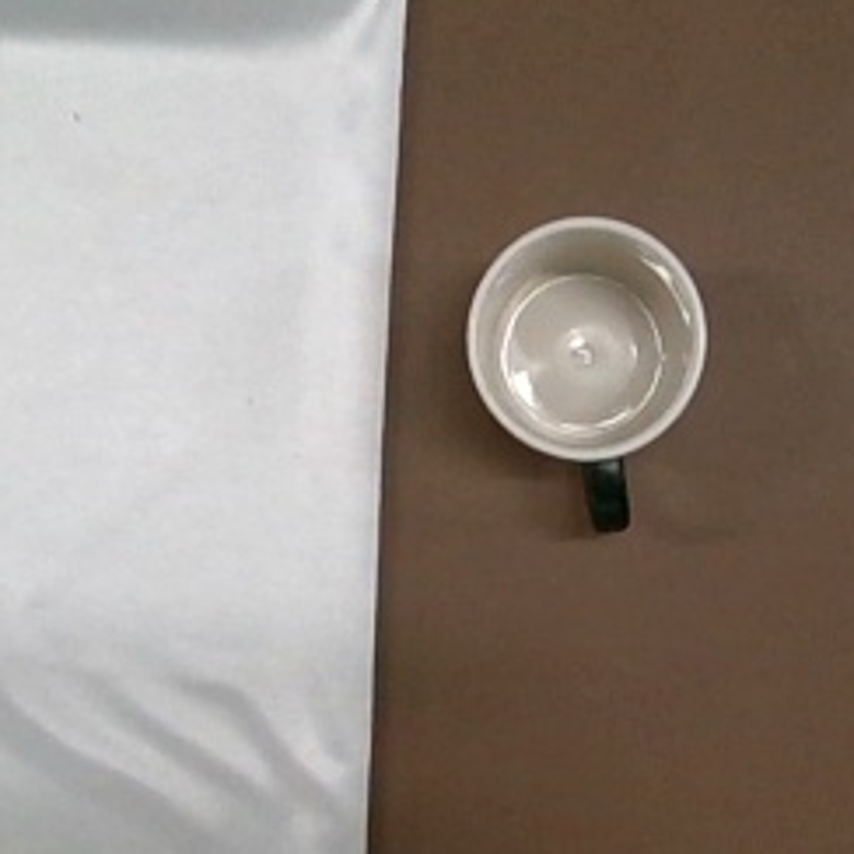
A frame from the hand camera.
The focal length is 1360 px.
Does hugging the right side of the frame give less or more clearance from the cup than hugging the left side?
a: less b: more
Answer:
a
Turning the camera which way, left or right, would succeed in moving the cup toward the centre of the frame?
a: right b: left
Answer:
a
